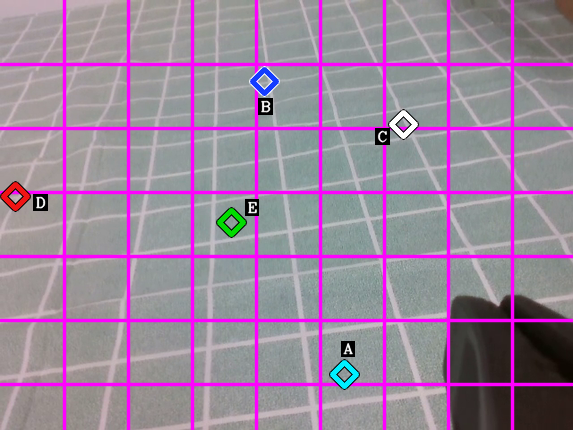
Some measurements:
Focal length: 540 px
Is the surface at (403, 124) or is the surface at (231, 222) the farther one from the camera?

surface at (403, 124)

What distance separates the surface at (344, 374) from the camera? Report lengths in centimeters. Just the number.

24.9

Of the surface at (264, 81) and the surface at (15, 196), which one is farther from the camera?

surface at (264, 81)

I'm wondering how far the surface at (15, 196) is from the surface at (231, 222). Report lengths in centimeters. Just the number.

16.7

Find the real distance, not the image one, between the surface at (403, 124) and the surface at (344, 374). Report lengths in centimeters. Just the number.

20.8

